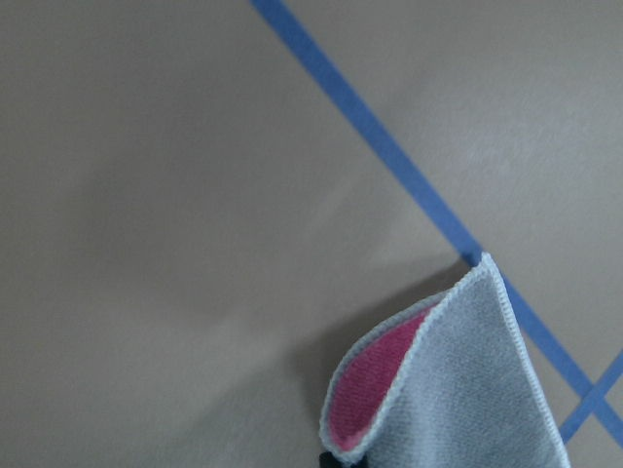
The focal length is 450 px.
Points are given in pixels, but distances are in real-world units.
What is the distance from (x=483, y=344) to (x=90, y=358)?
0.539 ft

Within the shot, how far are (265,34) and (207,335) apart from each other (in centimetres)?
12.1

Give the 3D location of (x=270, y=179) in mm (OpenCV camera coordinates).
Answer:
(-17, -23, 182)

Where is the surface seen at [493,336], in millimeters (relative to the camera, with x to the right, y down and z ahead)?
(82, 46, 205)

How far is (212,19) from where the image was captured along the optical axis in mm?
170

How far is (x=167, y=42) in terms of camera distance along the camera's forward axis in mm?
167

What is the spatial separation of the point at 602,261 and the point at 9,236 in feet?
0.863

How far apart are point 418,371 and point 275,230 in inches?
3.25

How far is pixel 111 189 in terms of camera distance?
0.168 m

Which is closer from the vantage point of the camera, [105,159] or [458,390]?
[105,159]

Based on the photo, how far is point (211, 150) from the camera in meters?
0.175

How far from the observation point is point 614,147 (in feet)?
0.728

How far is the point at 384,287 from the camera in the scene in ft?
0.653

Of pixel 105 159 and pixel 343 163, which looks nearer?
pixel 105 159

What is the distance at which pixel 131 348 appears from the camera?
17.6cm

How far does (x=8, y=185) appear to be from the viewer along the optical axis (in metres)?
0.159

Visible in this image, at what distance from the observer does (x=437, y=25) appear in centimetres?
19.3

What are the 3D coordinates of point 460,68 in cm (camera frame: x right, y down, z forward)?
(6.5, -7.3, 19.7)

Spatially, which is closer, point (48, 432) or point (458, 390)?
point (48, 432)

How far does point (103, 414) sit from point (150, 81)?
0.423 ft
